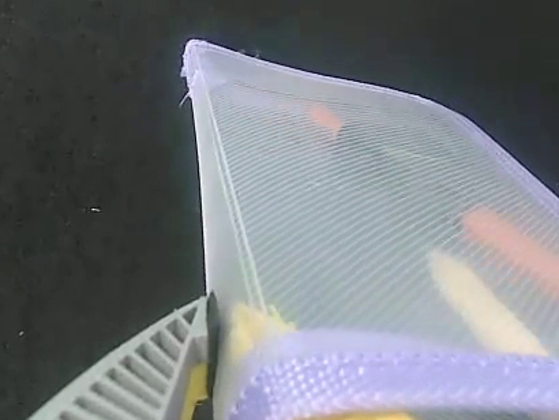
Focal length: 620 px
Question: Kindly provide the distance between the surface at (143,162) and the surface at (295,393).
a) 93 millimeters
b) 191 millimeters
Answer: b

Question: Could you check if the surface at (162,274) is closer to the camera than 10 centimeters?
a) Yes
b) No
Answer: b

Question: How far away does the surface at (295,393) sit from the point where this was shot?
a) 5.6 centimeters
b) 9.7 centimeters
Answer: b

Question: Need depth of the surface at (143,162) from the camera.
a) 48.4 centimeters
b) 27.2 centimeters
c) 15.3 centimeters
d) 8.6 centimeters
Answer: b

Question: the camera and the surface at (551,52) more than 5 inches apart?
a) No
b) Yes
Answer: b

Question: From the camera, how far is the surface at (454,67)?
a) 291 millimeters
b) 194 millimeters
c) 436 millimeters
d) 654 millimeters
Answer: a

